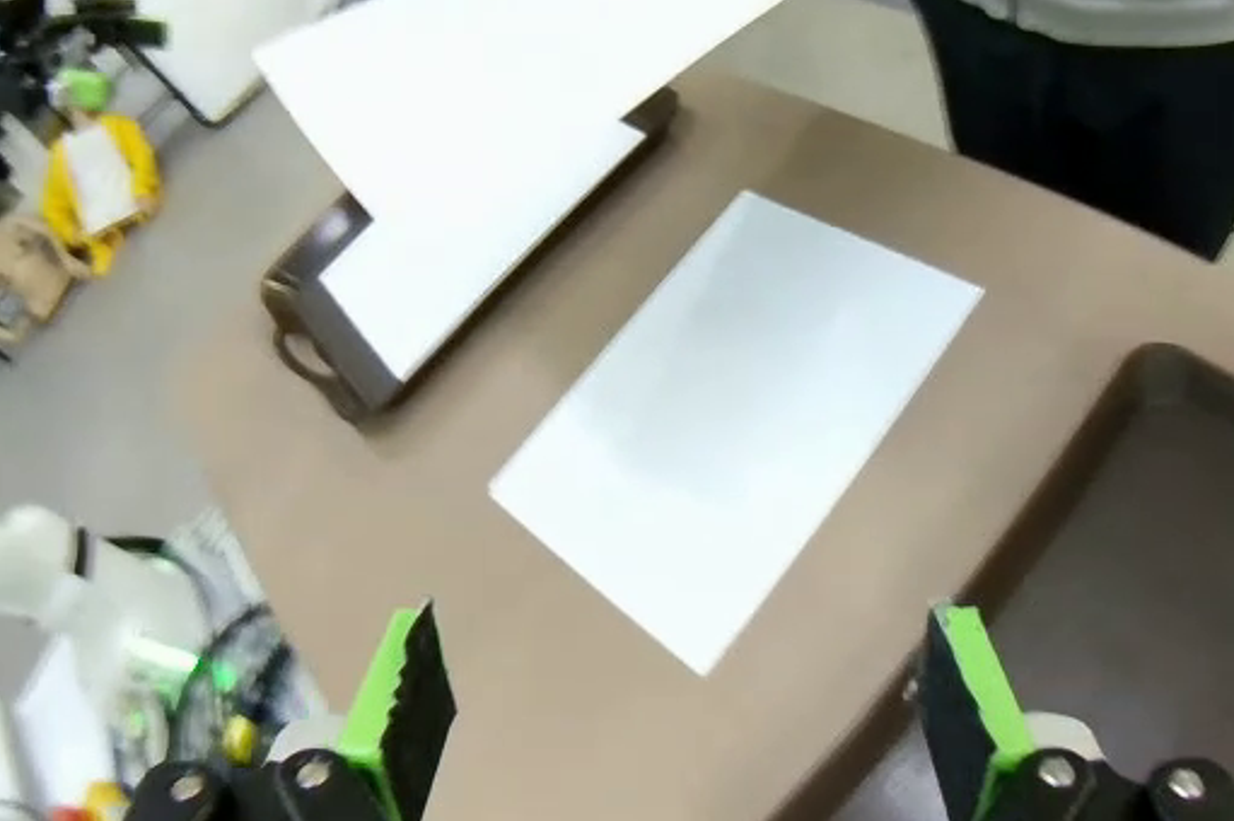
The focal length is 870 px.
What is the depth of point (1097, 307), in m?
0.50
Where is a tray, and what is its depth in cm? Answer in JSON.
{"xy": [1198, 590], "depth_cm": 38.8}
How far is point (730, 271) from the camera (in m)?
0.63
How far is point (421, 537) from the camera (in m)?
0.60
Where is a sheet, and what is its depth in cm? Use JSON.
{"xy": [706, 445], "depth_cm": 55.7}
